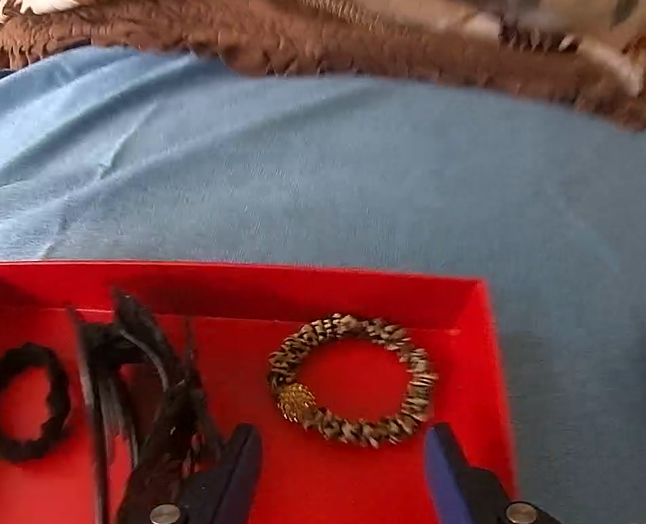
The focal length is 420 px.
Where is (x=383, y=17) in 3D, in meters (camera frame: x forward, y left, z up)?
(0.314, -0.048, 0.215)

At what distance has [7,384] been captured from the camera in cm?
14.7

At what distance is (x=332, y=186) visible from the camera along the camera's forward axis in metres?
0.238

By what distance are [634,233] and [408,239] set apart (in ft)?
0.542

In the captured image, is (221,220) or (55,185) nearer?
(221,220)

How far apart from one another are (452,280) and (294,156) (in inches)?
5.68

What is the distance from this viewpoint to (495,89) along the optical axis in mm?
347

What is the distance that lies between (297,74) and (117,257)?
23.4 cm

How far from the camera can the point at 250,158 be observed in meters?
0.253

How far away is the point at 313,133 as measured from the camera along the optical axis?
0.272 meters

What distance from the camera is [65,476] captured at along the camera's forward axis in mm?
125

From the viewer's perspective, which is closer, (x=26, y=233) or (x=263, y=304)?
(x=263, y=304)

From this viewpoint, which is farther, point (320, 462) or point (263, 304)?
point (263, 304)

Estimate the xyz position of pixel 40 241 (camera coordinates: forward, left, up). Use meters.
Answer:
(0.210, 0.170, 0.019)

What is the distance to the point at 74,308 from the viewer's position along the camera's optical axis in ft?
0.569

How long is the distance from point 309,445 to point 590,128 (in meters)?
0.365

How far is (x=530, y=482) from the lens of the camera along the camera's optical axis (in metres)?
0.131

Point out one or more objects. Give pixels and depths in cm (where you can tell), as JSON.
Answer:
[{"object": "black scrunchie", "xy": [22, 409], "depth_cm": 14.0}, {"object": "leopard-print bracelet", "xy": [351, 380]}, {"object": "red tray", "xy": [226, 281], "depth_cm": 15.8}]
